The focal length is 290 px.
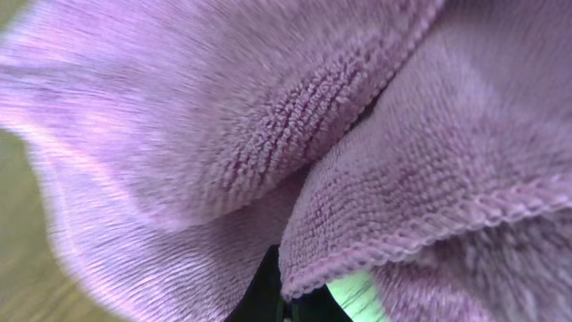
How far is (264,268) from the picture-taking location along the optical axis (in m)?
0.078

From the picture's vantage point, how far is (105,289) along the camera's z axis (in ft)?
0.407

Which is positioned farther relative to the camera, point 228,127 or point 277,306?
point 228,127

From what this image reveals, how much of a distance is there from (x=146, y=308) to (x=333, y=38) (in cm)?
13.1

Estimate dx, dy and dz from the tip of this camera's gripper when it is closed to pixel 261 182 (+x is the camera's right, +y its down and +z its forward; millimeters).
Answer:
(-8, -26, 20)

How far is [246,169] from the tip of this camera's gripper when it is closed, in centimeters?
3.9

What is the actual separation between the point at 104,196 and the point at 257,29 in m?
0.097

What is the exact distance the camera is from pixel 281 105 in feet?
0.360

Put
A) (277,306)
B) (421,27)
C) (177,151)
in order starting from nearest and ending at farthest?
1. (277,306)
2. (421,27)
3. (177,151)

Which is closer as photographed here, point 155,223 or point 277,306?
point 277,306

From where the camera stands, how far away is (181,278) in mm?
119

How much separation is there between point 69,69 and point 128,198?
6.4 cm

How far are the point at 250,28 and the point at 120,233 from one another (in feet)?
0.338

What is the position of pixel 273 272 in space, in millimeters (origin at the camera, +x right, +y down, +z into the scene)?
(-2, 29, 76)

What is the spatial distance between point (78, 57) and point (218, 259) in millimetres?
108

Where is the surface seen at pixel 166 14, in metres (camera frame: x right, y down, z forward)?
(-0.049, -0.061, 0.121)

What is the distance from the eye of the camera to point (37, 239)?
5.46 inches

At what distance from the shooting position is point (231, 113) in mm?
116

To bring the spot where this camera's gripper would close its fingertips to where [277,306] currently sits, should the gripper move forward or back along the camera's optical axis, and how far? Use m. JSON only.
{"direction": "back", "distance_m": 0.033}

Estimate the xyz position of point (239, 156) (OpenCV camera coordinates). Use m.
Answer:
(-0.017, -0.001, 0.113)

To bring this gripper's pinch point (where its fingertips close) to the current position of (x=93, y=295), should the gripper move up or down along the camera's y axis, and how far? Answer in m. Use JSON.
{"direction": "down", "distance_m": 0.029}

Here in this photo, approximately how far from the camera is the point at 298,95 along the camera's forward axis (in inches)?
4.26

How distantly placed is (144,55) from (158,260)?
8.7 cm

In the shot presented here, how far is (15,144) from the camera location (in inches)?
5.45

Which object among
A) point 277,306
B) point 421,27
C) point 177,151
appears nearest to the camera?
point 277,306

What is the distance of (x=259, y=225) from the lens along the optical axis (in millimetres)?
118

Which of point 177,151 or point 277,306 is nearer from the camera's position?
point 277,306
